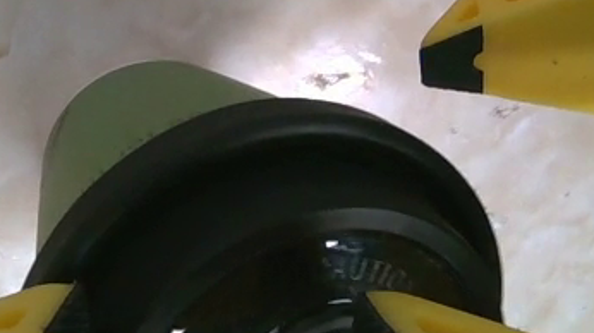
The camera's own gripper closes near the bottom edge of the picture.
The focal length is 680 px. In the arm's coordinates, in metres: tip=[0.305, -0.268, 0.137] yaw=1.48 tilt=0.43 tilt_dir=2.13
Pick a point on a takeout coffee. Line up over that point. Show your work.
Takeout coffee: pixel (263, 174)
Going straight down, the gripper lands at: (222, 322)
Error right in the image ≈ 0.008 m
Error up in the image ≈ 0.019 m
Image right, in the arm's axes = (cos(yaw), sin(yaw)) = (cos(1.48), sin(1.48)) = (0.091, 0.996)
Image up, in the arm's axes = (-sin(yaw), cos(yaw)) = (-0.996, 0.091)
Move = error right × image right + error up × image up = 0.008 × (0.091, 0.996) + 0.019 × (-0.996, 0.091) = (-0.018, 0.010) m
Goal = tip + move = (0.305, -0.268) + (-0.018, 0.010) = (0.287, -0.258) m
Distance to move = √((-0.018)² + 0.010²) = 0.021 m
Lined up to begin with (within 0.02 m)? 0.021 ≥ 0.02, so no
